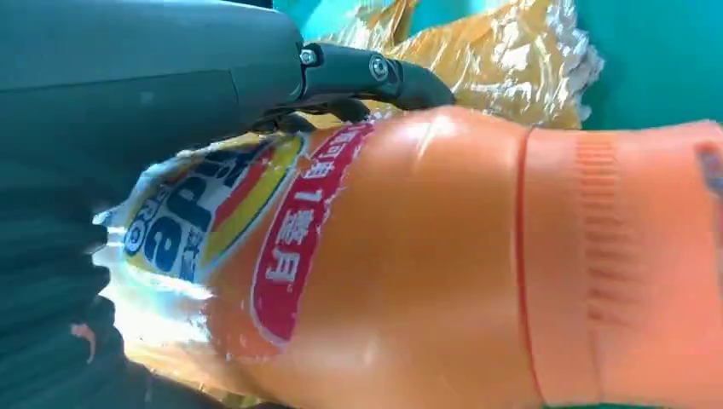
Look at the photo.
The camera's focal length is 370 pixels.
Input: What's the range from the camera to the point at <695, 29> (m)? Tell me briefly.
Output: 0.133 metres or so.
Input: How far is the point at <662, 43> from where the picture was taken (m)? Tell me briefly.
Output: 0.138 metres, roughly.
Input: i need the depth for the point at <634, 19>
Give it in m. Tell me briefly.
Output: It's roughly 0.152 metres from the lens.
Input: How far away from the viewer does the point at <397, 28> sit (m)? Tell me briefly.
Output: The depth is 0.289 metres.
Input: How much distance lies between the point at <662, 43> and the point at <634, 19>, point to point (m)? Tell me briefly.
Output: 0.022 metres or so.
